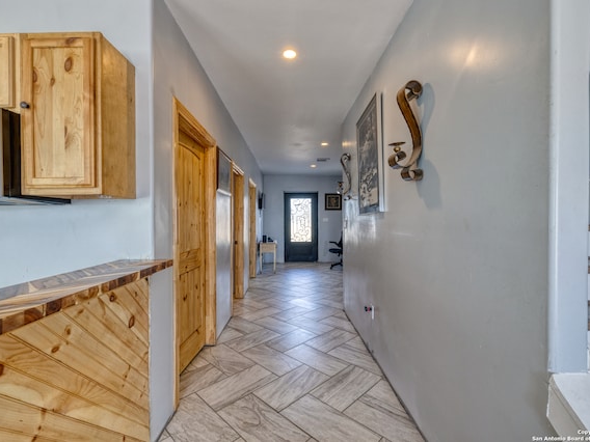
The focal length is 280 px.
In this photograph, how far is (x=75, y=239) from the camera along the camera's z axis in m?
1.44

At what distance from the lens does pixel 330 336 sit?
296 cm

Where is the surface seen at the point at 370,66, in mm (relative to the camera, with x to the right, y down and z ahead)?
(632, -1300, 2348)

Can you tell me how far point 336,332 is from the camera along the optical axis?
3.07 metres

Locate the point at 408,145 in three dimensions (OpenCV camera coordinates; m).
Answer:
(0.70, -0.46, 1.71)

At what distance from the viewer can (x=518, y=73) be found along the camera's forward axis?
89cm

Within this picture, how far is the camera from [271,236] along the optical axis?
26.3ft

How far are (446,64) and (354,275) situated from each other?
2.25 meters

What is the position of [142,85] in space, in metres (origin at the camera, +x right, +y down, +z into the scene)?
(-0.81, -0.72, 1.44)

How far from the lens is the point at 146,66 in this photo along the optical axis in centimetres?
144

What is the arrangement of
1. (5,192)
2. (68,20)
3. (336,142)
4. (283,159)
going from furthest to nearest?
(283,159), (336,142), (68,20), (5,192)

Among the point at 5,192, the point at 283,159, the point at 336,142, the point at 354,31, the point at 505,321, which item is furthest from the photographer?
the point at 283,159

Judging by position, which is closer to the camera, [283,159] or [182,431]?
[182,431]

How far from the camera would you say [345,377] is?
86.1 inches

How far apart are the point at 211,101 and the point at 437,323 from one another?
254 centimetres

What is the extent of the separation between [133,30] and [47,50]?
416 mm

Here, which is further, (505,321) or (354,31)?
(354,31)

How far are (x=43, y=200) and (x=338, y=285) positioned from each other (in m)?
4.69

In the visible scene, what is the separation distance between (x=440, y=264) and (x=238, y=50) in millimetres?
2026

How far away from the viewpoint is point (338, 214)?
8189 millimetres

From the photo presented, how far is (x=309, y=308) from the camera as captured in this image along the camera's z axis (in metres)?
3.93

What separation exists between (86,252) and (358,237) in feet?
7.54

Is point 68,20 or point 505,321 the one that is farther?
point 68,20
